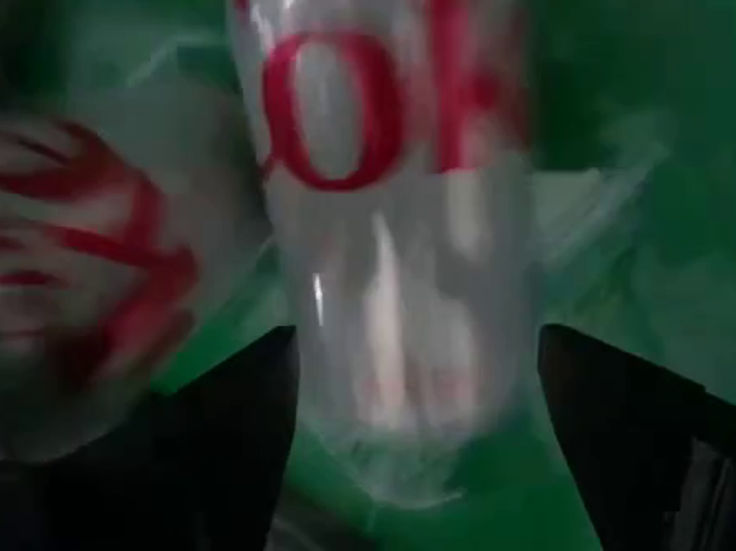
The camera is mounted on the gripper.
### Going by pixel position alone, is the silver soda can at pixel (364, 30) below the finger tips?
no

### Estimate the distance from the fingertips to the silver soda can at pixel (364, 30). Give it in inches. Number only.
2.5

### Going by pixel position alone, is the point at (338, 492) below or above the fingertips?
below

